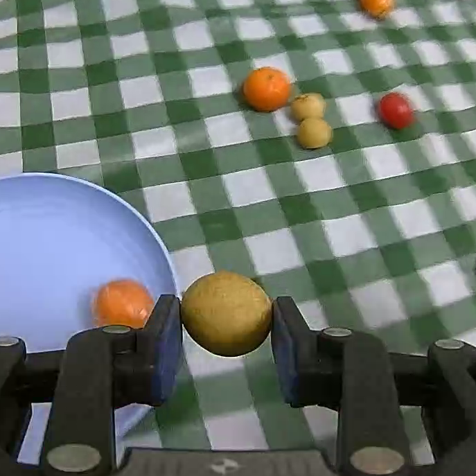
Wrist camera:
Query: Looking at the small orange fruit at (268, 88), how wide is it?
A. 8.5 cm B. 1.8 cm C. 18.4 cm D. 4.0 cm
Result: D.
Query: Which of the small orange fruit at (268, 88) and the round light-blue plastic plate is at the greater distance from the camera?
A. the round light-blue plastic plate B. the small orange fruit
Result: B.
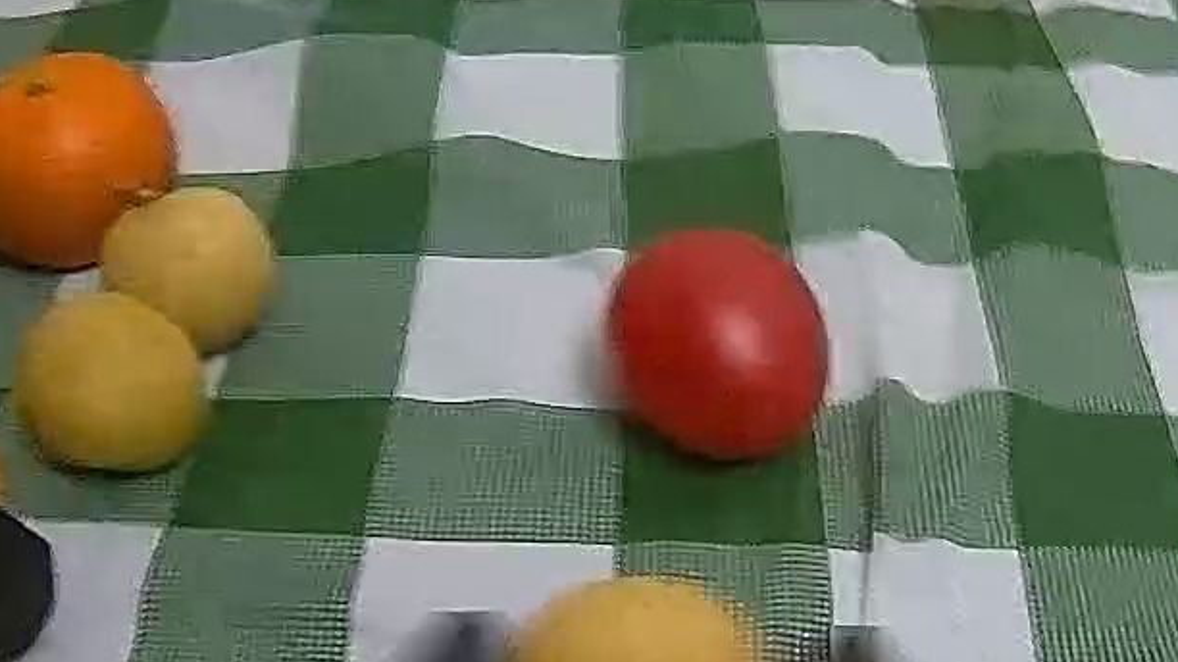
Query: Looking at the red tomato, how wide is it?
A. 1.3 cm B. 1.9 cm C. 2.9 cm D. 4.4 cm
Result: C.
